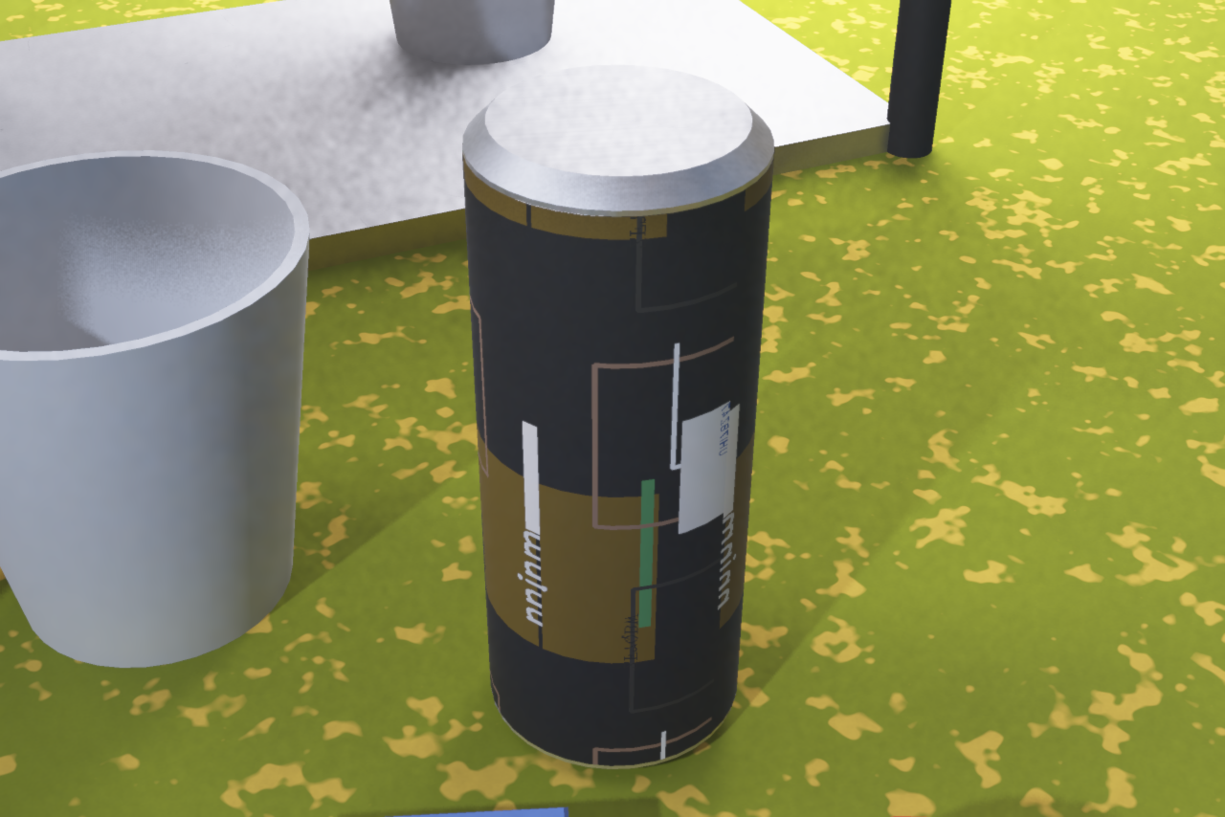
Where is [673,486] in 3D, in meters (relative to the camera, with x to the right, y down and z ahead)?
(0.011, 0.014, 0.278)

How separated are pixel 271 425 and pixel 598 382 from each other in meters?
0.093

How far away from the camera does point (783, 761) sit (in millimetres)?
324

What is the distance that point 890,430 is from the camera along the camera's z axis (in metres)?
0.421

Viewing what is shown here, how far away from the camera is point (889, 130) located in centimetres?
55.8

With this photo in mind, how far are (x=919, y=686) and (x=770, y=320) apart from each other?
0.153 m

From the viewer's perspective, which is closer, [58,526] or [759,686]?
[58,526]

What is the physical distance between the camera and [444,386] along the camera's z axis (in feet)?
1.435

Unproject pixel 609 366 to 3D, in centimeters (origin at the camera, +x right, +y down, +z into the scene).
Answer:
(-0.1, -0.7, 26.1)

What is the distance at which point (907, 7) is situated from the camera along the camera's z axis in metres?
0.530

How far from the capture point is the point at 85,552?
1.048 ft

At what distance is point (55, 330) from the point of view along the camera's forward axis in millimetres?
363

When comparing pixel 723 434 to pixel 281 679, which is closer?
pixel 723 434

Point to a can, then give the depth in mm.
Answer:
[615,401], 265 mm

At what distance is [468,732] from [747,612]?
0.072 metres

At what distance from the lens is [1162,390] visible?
438 mm

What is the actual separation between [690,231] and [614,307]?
0.058ft

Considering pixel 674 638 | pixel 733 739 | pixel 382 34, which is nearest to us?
pixel 674 638
